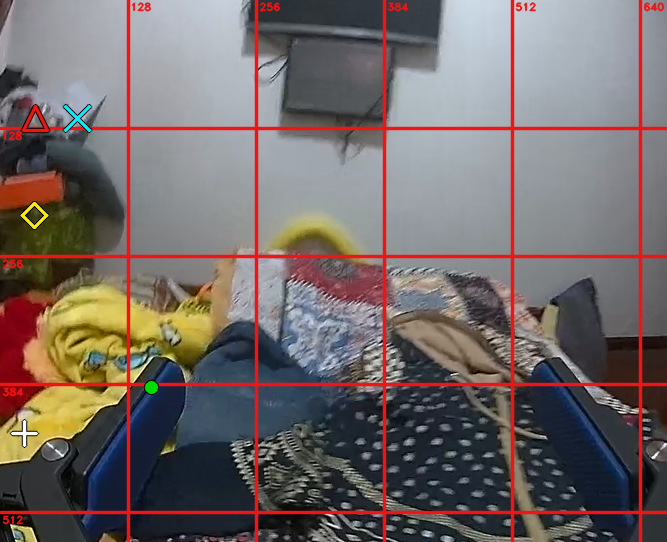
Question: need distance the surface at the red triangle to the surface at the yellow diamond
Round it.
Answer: The actual distance between the surface at the red triangle and the surface at the yellow diamond is close to 0.4 m.

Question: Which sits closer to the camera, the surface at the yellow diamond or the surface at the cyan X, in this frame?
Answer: The nearer to the camera, of the surface at the yellow diamond and the surface at the cyan X, is the surface at the yellow diamond.

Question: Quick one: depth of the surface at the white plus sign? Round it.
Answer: From the viewpoint of this photo, the surface at the white plus sign is 0.4 m away.

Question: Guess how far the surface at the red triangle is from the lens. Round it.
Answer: The z-distance from the camera to the surface at the red triangle is 1.2 m.

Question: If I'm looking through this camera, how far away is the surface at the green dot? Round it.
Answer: The distance between the lens and the surface at the green dot is 0.1 m.

